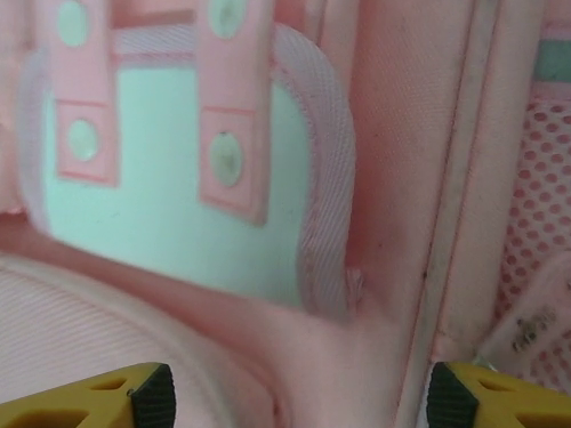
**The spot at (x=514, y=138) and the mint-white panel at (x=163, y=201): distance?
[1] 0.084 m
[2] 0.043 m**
[1]

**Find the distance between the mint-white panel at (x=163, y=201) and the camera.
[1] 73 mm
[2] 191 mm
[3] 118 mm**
[3]

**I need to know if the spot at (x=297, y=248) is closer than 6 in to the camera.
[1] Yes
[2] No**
[1]

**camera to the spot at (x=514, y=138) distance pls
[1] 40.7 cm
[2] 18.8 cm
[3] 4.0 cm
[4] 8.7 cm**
[4]

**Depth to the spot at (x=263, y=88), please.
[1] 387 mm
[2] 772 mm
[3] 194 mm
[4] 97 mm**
[4]

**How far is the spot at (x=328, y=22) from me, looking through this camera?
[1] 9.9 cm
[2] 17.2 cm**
[1]

